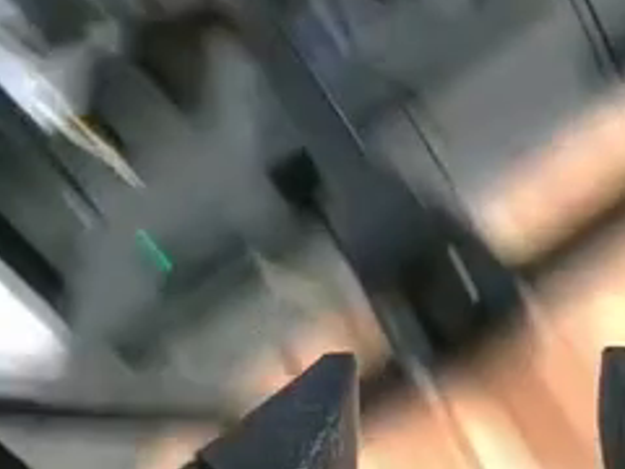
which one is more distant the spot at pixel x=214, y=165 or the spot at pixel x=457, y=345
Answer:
the spot at pixel x=214, y=165
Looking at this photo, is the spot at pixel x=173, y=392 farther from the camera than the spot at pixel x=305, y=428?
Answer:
yes
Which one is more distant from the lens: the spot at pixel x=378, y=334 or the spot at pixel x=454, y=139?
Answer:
the spot at pixel x=454, y=139
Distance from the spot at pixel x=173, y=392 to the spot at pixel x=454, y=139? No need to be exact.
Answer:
234 cm
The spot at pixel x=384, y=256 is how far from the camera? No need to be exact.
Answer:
65 cm
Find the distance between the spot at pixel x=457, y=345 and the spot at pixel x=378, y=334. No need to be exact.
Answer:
12 cm
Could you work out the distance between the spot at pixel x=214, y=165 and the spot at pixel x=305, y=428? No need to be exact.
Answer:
124 cm
